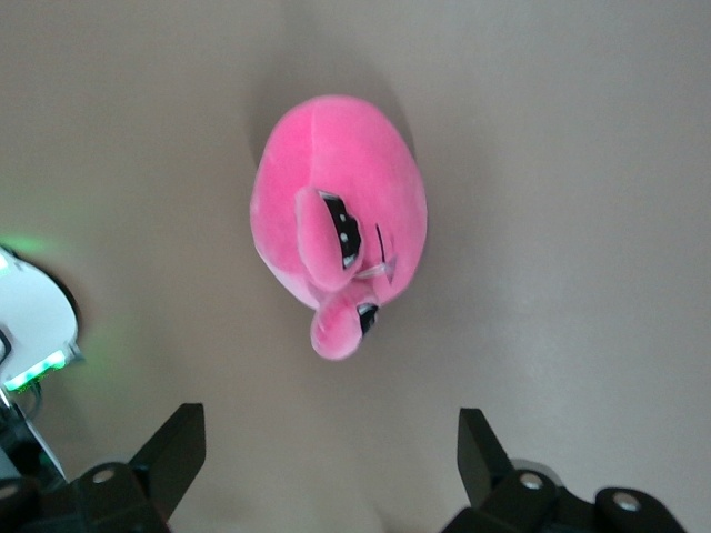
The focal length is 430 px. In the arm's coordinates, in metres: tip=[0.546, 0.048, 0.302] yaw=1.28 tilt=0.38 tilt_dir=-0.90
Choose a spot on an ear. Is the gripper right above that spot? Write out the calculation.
Ear: pixel (344, 319)
Where the gripper would land: (392, 274)
Error right in the image ≈ -0.024 m
Error up in the image ≈ -0.017 m
Image right, in the arm's axes = (cos(yaw), sin(yaw)) = (cos(1.28), sin(1.28)) = (0.287, 0.958)
Image up, in the arm's axes = (-sin(yaw), cos(yaw)) = (-0.958, 0.287)
Move = error right · image right + error up · image up = -0.024 · (0.287, 0.958) + (-0.017) · (-0.958, 0.287) = (0.009, -0.028) m
Target = tip + move = (0.546, 0.048) + (0.009, -0.028) = (0.555, 0.020) m
Distance to move = √(0.009² + (-0.028)²) = 0.029 m
Lined up (within 0.02 m)? 0.029 ≥ 0.02, so no
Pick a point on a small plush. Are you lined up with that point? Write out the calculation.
Small plush: pixel (339, 208)
Where the gripper would land: (392, 274)
Error right in the image ≈ -0.027 m
Error up in the image ≈ 0.057 m
Image right, in the arm's axes = (cos(yaw), sin(yaw)) = (cos(1.28), sin(1.28)) = (0.287, 0.958)
Image up, in the arm's axes = (-sin(yaw), cos(yaw)) = (-0.958, 0.287)
Move = error right · image right + error up · image up = -0.027 · (0.287, 0.958) + 0.057 · (-0.958, 0.287) = (-0.062, -0.010) m
Target = tip + move = (0.546, 0.048) + (-0.062, -0.010) = (0.484, 0.038) m
Distance to move = √((-0.062)² + (-0.010)²) = 0.063 m
Lined up (within 0.02 m)? 0.063 ≥ 0.02, so no
